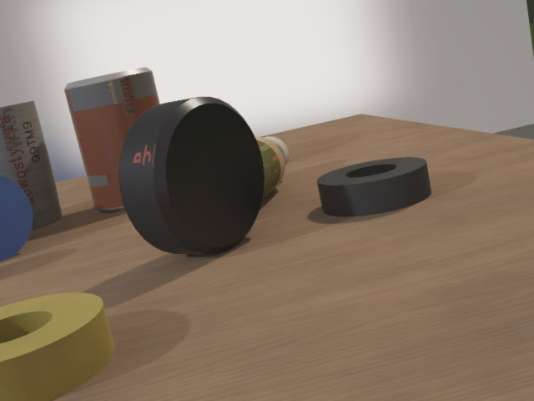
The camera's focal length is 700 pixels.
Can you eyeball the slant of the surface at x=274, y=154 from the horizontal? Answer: 68°
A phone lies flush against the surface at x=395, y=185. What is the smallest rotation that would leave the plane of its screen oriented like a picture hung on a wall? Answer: 0°
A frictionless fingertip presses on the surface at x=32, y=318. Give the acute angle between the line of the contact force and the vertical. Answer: 90°
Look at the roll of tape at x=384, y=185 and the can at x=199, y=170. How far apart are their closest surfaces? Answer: 35 mm
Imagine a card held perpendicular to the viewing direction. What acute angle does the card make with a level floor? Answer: 79°
